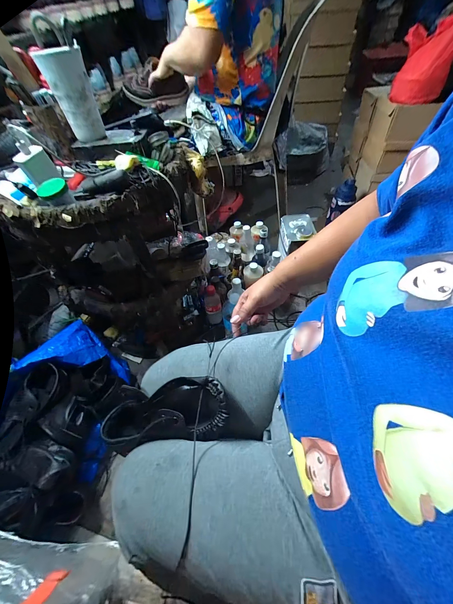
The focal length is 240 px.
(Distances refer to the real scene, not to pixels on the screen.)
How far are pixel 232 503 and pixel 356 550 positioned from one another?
0.13 meters

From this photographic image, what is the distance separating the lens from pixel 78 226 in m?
0.43

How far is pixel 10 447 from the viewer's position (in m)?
0.54

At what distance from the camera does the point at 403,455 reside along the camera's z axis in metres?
0.12

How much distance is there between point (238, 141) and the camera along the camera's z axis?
88.0cm

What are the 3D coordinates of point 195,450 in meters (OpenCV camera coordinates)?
(-0.039, 0.188, 0.306)

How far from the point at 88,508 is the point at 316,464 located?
2.266ft

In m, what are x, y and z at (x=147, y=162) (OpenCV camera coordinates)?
(-0.163, -0.287, 0.496)

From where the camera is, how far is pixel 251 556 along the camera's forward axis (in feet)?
0.75

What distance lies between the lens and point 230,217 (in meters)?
1.25

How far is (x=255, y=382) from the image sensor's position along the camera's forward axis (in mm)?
339

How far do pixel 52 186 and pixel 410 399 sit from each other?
54.9 centimetres

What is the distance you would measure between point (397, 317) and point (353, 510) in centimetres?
13.2

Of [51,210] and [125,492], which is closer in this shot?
[125,492]

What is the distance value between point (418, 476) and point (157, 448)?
0.29 meters

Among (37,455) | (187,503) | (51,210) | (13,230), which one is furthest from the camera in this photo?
(37,455)

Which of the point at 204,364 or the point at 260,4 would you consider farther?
the point at 260,4

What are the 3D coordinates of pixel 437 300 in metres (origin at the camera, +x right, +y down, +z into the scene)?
(0.116, -0.001, 0.133)

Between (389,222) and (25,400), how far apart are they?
0.80 metres

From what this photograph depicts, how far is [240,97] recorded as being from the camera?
78.9cm

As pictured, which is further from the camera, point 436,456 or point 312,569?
point 312,569

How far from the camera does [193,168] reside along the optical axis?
0.55 m

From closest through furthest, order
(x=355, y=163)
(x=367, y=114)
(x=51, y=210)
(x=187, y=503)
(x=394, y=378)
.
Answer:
(x=394, y=378), (x=187, y=503), (x=51, y=210), (x=367, y=114), (x=355, y=163)
